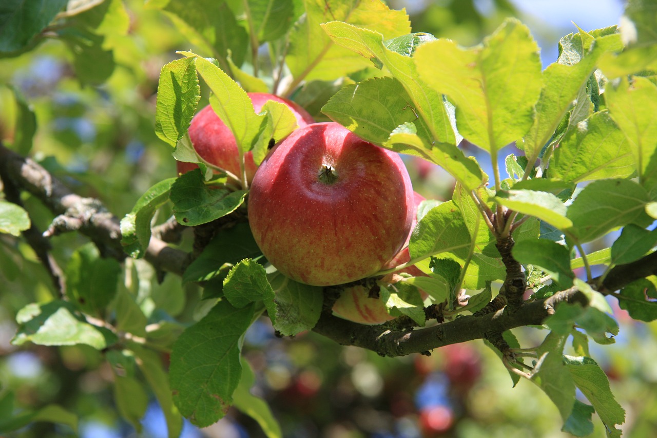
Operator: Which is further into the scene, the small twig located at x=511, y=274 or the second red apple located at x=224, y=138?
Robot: the second red apple
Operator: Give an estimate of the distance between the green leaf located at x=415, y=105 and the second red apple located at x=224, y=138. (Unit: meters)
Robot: around 0.110 m
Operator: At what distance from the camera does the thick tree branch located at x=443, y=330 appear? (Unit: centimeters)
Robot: around 39.2 cm
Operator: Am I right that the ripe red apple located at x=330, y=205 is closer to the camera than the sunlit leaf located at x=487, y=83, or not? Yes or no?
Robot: no
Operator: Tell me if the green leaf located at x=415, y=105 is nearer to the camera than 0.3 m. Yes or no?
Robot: no
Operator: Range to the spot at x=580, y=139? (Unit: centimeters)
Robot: around 37.8 cm
